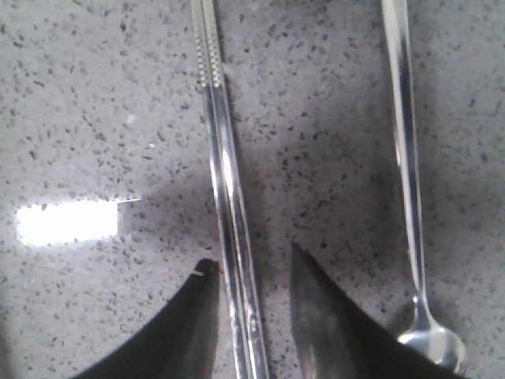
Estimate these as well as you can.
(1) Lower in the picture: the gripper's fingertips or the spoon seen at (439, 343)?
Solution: The spoon seen at (439, 343).
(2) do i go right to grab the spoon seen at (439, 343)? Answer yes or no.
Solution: Yes.
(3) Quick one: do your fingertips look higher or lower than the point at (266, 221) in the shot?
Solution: Lower.
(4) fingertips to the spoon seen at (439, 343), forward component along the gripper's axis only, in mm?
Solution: Approximately 24 mm.
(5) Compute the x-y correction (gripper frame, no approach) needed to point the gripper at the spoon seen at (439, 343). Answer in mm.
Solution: Right by 71 mm, then down by 43 mm.
